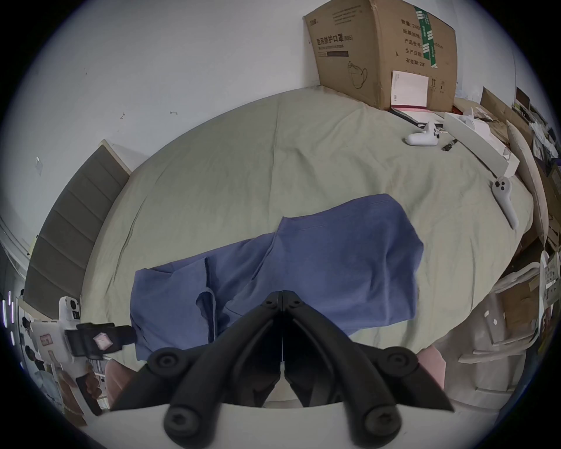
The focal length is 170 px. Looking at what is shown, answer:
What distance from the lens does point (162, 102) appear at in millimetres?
645

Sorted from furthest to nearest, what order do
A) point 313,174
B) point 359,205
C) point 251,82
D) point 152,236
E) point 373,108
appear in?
point 251,82 > point 373,108 > point 152,236 > point 313,174 > point 359,205

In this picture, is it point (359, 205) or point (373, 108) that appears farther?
point (373, 108)

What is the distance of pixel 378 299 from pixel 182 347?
25.5 cm

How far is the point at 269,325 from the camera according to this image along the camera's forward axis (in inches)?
2.79

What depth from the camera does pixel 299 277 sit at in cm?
18.9

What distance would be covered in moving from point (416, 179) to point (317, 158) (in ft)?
0.670

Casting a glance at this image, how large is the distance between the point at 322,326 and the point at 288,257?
0.144 metres

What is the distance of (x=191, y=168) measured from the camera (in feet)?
1.518

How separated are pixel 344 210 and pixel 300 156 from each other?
0.177 m

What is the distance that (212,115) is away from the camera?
819 millimetres

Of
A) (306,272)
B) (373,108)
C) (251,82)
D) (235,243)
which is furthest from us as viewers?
(251,82)

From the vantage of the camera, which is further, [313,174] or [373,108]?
[373,108]

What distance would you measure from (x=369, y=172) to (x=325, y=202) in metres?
0.111

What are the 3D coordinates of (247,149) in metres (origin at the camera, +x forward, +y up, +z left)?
(0.420, 0.207, 0.090)

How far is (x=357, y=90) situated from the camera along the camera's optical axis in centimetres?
49.1

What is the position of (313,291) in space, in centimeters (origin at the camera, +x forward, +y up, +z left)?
(17.4, -7.4, -3.8)

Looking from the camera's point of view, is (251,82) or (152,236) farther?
(251,82)

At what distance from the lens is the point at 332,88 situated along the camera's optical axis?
657 millimetres

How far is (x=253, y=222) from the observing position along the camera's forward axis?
0.887 ft

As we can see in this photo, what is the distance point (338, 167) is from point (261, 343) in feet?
1.007

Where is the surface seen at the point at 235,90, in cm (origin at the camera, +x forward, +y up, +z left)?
(73.5, 77.7, 26.3)

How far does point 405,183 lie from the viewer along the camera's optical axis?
23.8 cm
